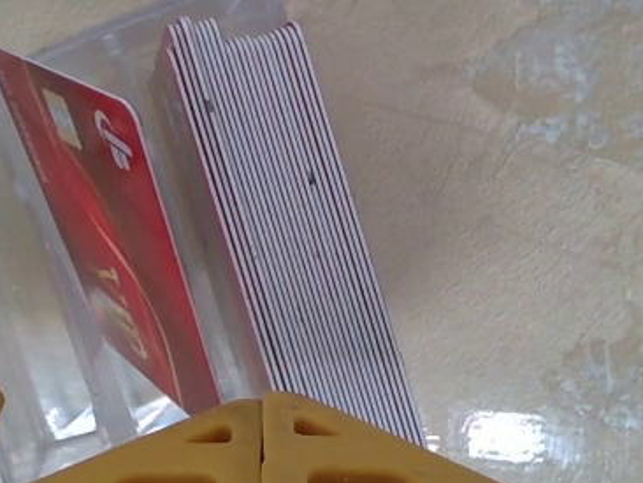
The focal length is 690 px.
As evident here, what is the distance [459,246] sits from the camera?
0.616 feet

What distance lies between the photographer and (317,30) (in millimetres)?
177

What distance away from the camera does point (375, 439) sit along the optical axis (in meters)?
0.081

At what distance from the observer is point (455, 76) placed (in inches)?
6.96

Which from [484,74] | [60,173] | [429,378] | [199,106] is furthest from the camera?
[429,378]

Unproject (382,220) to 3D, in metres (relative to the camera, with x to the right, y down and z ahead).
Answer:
(0.016, -0.006, 0.188)

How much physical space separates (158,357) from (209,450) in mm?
55

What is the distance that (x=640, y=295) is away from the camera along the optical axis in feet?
0.612

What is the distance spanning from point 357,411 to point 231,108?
53 millimetres

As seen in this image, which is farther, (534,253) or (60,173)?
(534,253)

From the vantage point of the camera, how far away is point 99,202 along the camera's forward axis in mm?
120

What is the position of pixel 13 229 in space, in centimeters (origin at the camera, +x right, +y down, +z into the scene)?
(-9.1, -0.3, 19.8)

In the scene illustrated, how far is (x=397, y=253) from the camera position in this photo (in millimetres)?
190

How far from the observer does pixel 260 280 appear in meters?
0.110

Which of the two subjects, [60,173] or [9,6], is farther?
[9,6]

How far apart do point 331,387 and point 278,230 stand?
2.7cm

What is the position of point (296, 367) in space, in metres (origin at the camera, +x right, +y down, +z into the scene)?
(-0.004, 0.020, 0.114)

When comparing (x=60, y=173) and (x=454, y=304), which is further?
(x=454, y=304)

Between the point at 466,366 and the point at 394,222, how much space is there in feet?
0.145

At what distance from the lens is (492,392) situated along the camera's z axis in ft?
0.645

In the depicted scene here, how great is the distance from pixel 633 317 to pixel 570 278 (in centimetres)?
1.9

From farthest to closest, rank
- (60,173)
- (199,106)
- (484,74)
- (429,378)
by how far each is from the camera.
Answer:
1. (429,378)
2. (484,74)
3. (60,173)
4. (199,106)

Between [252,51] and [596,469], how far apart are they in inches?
6.17
